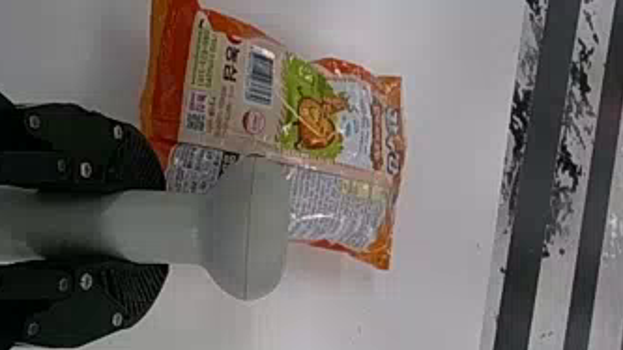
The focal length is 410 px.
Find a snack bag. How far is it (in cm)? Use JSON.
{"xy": [240, 100], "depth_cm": 24.9}
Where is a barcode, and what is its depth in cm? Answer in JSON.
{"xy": [262, 62], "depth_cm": 25.8}
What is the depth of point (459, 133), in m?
0.473
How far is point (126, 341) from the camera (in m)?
0.283
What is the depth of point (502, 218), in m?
1.886
